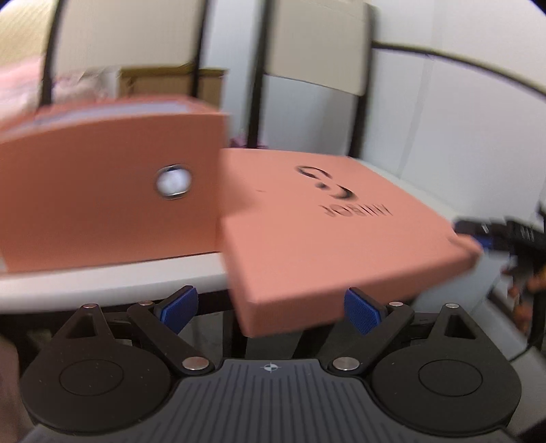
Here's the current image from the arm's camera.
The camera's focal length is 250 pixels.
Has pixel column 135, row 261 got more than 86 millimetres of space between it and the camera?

Yes.

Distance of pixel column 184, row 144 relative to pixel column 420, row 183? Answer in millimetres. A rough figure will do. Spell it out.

Five hundred fifty-four millimetres.

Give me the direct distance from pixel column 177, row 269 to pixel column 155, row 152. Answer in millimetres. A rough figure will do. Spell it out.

Ninety millimetres.

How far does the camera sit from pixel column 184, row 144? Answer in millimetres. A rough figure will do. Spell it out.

One hundred fifty-seven millimetres.

